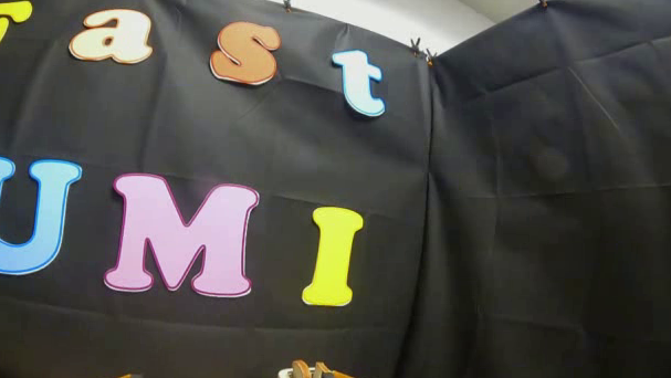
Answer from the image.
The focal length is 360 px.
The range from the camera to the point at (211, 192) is 32.0 in.
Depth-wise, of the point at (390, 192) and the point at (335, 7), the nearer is the point at (390, 192).
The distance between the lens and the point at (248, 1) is 41.9 in.
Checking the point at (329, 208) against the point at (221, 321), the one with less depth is the point at (221, 321).
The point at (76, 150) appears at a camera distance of 26.6 in.
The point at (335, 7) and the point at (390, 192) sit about 35.9 in from each other.
